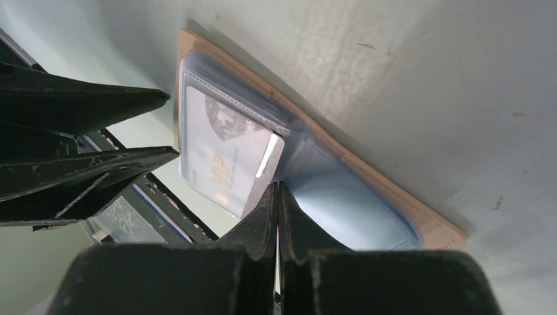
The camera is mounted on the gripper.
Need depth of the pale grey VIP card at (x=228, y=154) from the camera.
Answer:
It's roughly 5.8 inches from the lens.
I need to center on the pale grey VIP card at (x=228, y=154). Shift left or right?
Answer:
My answer: left.
